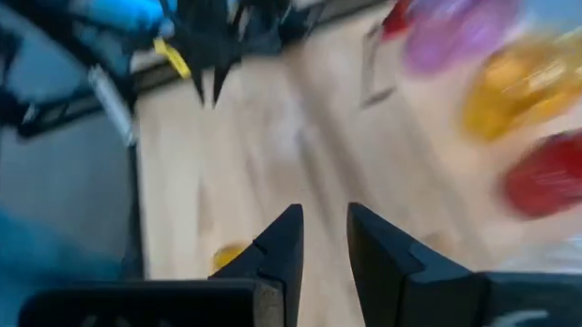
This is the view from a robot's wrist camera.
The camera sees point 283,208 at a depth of 52 centimetres.
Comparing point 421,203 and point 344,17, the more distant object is point 344,17.
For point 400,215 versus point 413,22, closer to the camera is point 400,215.
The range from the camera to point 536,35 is 55 centimetres.
